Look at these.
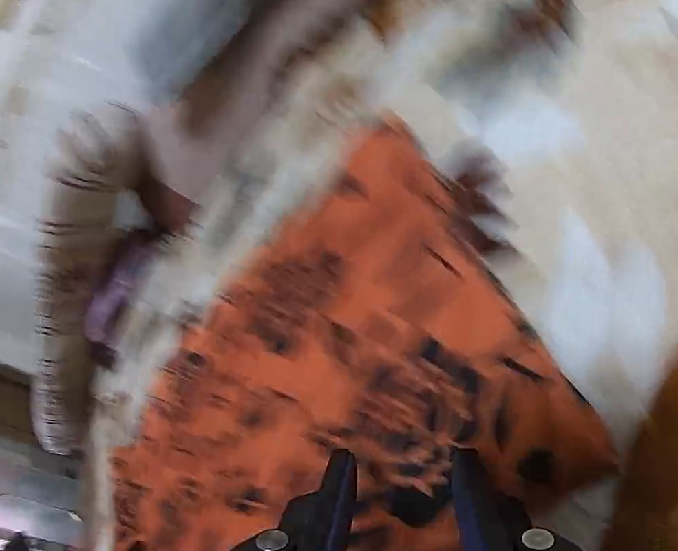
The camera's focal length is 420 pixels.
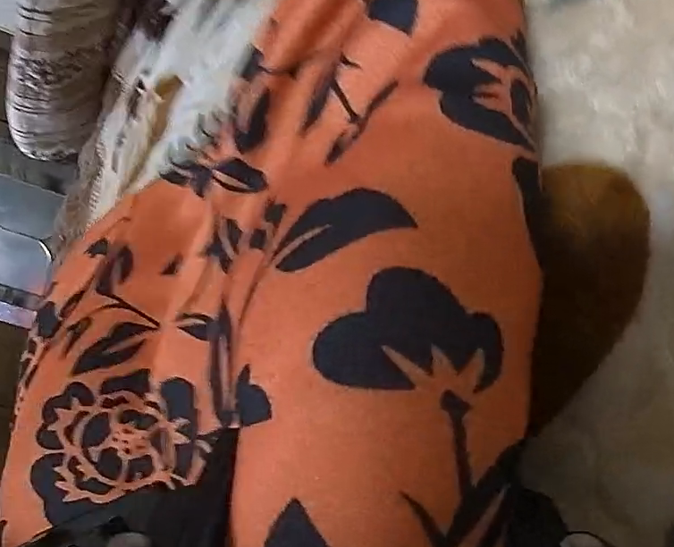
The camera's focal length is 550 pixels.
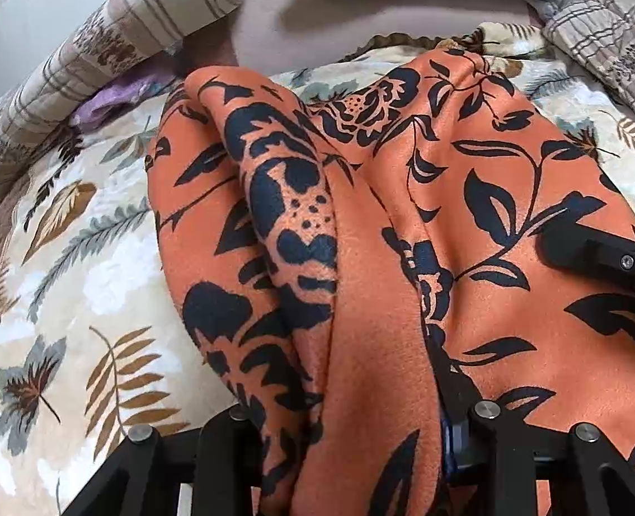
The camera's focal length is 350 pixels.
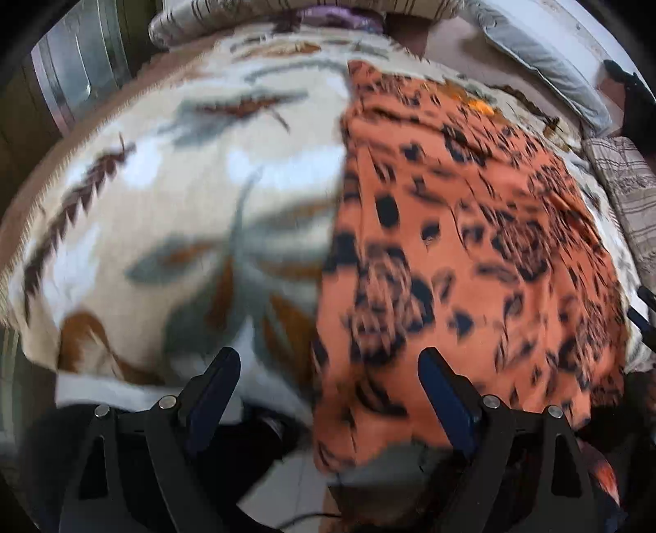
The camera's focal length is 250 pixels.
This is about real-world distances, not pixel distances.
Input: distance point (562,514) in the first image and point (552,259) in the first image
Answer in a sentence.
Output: The distance from point (562,514) in the first image to point (552,259) in the first image is 105 millimeters.
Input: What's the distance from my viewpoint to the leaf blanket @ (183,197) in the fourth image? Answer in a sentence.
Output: From where the picture was taken, the leaf blanket @ (183,197) in the fourth image is about 151 millimeters away.
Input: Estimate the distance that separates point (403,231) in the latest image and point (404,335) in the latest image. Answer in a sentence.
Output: Taking depth into account, point (403,231) in the latest image and point (404,335) in the latest image are 61 millimeters apart.
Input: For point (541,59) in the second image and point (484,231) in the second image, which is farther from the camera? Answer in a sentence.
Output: Of point (541,59) in the second image and point (484,231) in the second image, the one with the larger depth is point (541,59) in the second image.
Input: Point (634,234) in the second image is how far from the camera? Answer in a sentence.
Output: Point (634,234) in the second image appears at a camera distance of 116 millimeters.
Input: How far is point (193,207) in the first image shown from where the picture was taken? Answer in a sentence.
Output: The camera is separated from point (193,207) in the first image shown by 681 millimeters.
